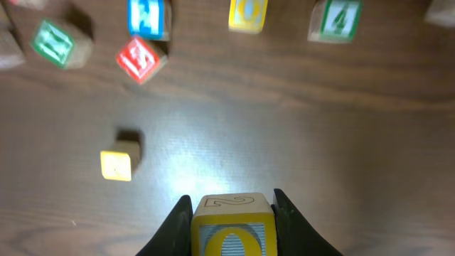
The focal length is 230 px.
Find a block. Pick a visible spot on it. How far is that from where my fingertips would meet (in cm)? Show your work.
Where the fingertips would meet: at (224, 211), depth ≈ 9.5 cm
Block: at (232, 223), depth ≈ 7.7 cm
Forward = object depth - fingertip depth = 7.7 - 9.5 = -1.8 cm
Right of the fingertips ≈ 0.3 cm
Down from the fingertips ≈ -0.3 cm
Distance = √(forward² + right² + down²) = √((-1.8)² + 0.3² + (-0.3)²) = 1.8 cm
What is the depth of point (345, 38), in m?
0.20
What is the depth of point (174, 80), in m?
0.24
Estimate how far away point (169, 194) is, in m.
0.28
